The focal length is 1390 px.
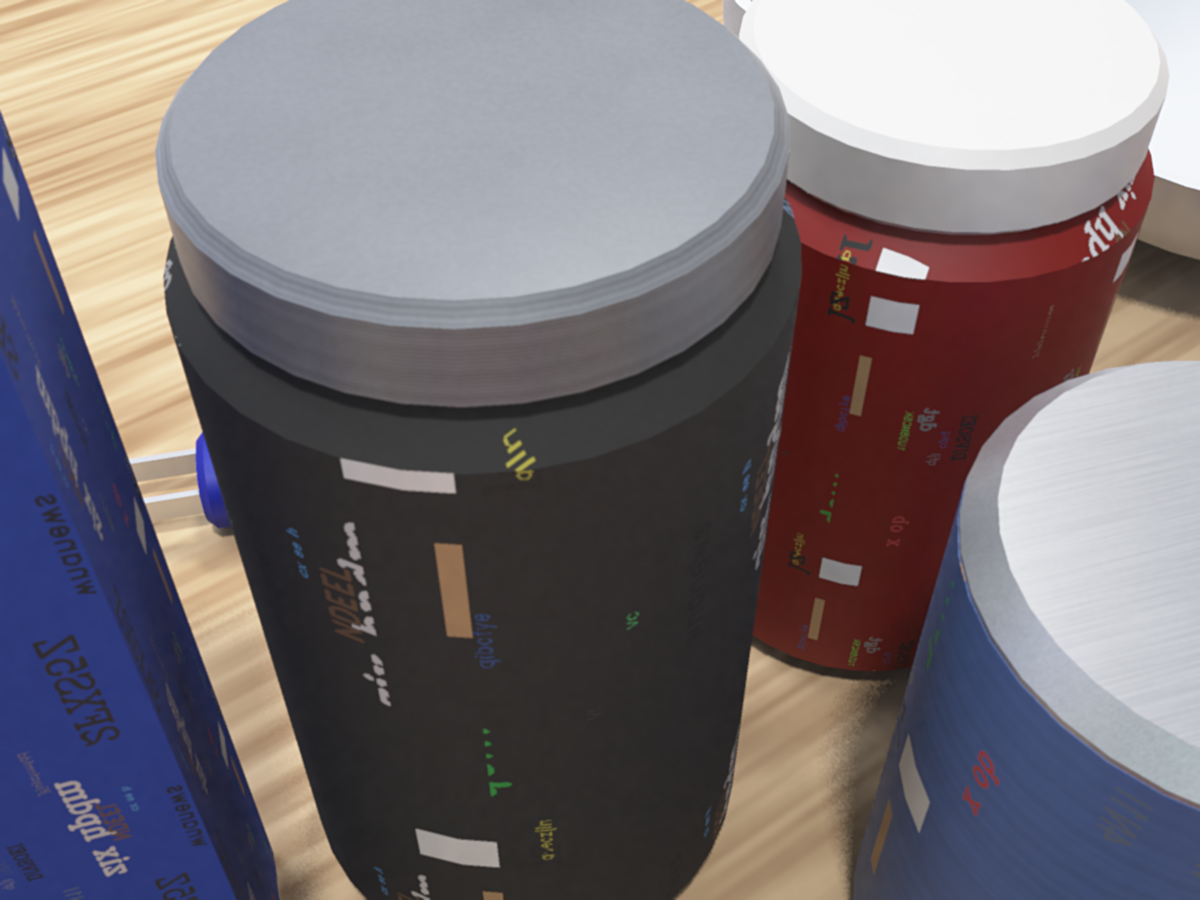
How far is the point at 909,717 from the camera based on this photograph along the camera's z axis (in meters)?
0.202

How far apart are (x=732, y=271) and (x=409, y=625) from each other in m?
0.059

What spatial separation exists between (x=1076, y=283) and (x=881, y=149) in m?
0.040

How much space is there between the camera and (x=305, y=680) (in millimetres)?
197

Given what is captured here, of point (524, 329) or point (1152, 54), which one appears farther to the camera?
point (1152, 54)

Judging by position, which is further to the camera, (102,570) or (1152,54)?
(1152,54)

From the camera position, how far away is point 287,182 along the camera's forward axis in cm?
15.1

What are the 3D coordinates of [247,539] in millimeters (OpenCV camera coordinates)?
(-46, 12, 181)

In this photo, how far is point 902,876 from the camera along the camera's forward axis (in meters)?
0.212

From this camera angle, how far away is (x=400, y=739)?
19.2cm

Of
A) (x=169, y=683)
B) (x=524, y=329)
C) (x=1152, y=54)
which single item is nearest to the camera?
(x=524, y=329)

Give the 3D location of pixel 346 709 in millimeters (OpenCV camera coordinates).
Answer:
(-35, 36, 193)

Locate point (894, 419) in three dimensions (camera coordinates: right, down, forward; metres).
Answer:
(0.048, -0.005, 0.228)

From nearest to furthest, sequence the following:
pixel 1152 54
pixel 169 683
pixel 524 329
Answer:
1. pixel 524 329
2. pixel 169 683
3. pixel 1152 54

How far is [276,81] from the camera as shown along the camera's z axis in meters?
0.165

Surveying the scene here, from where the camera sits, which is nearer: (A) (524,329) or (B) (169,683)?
(A) (524,329)

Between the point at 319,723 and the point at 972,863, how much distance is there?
0.310 ft

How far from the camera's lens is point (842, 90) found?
0.672 ft

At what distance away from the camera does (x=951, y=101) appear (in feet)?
0.665

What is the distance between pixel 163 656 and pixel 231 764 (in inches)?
2.18

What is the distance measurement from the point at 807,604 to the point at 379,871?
95 mm

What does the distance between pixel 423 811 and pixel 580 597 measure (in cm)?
5.8

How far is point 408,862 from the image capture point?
0.221 metres
